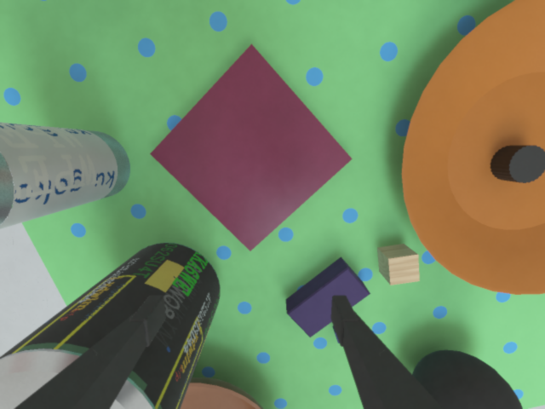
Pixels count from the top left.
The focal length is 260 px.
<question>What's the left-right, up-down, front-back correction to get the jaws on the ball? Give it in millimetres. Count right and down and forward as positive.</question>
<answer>(+131, +88, +50)</answer>
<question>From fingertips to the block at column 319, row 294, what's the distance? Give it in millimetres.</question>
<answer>95</answer>
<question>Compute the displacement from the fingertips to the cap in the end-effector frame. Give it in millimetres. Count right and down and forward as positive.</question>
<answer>(+160, -49, +73)</answer>
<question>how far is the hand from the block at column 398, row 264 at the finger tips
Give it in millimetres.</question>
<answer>120</answer>
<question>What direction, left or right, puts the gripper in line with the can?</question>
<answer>left</answer>
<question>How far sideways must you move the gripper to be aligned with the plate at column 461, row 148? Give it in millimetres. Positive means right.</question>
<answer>+135</answer>
